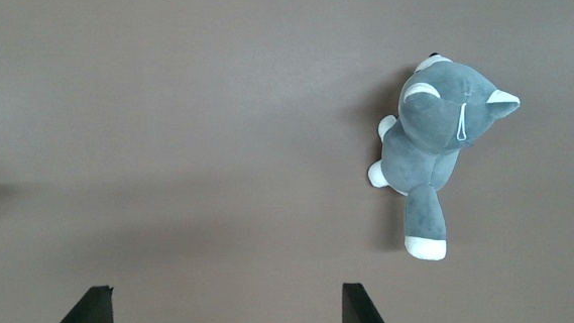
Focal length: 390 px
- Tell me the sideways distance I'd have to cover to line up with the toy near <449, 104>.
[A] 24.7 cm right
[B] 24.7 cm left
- [A]
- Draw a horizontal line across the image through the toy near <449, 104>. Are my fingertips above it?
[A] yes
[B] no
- [B]
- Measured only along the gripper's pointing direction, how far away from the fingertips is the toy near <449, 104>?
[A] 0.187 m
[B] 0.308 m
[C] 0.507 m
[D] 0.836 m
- [B]
